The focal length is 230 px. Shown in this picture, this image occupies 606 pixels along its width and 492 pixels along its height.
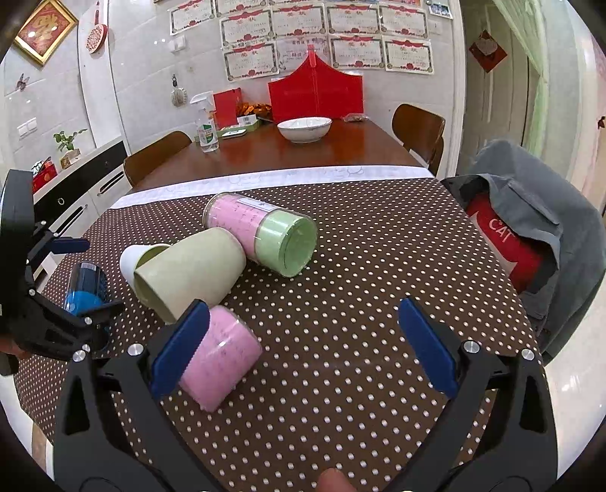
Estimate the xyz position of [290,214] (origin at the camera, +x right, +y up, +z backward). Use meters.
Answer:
(-0.014, 0.020, -0.237)

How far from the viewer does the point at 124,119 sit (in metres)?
1.07

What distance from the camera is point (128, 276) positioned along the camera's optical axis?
0.21 metres

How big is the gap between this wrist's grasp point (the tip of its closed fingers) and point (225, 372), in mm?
81

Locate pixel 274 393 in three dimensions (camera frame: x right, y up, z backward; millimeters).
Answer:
(-24, -128, -155)

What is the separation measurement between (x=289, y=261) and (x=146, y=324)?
186 millimetres

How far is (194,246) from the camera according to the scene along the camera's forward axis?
0.21 meters

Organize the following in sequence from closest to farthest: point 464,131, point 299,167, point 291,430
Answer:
1. point 291,430
2. point 299,167
3. point 464,131

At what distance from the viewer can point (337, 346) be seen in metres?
0.18

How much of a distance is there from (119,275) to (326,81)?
97.5 cm

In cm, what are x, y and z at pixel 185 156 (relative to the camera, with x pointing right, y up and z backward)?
(-43.6, 28.5, -74.5)

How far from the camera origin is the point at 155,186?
0.55 meters

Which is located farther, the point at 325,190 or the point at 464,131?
the point at 464,131

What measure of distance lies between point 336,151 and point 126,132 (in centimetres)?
149.3

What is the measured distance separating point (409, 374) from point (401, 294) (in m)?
0.09

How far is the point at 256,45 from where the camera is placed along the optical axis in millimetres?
879

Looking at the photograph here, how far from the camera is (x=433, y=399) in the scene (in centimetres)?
12.9

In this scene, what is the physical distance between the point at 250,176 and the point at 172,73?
1108 mm

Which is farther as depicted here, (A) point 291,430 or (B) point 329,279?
(B) point 329,279

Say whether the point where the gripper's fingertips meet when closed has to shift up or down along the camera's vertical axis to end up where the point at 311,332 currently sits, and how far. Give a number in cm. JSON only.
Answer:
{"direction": "down", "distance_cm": 5.3}

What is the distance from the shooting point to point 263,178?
18.42 inches

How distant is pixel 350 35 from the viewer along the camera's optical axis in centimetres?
83.1

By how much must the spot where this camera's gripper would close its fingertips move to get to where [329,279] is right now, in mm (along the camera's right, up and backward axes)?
(26, -12, -117)

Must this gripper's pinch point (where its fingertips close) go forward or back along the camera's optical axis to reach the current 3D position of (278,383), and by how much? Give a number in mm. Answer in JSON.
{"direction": "forward", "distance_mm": 33}

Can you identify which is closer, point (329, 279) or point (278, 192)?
point (329, 279)

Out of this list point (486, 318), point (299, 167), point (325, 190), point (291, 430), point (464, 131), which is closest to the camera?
point (291, 430)

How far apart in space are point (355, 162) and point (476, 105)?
6.584ft
